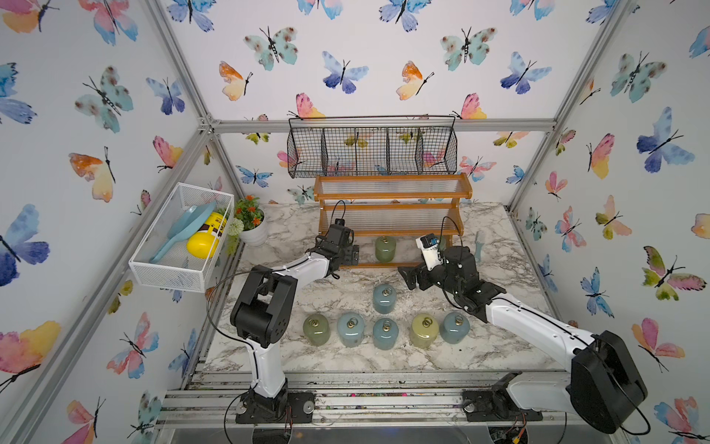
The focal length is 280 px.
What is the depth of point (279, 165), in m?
1.100
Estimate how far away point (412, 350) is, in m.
0.852
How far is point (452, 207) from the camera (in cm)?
102.6
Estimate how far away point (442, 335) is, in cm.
87.5
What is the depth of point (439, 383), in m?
0.819
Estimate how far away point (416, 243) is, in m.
0.754
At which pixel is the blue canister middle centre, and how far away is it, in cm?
(455, 326), 82.2 cm
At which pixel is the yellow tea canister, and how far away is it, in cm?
(424, 326), 80.6 cm
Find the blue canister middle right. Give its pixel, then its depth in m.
(384, 295), 0.873 m
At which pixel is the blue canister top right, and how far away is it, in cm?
(385, 331), 80.3 cm
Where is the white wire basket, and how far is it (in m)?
(183, 250), 0.706 m
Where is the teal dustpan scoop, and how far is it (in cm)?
(204, 210), 71.0 cm
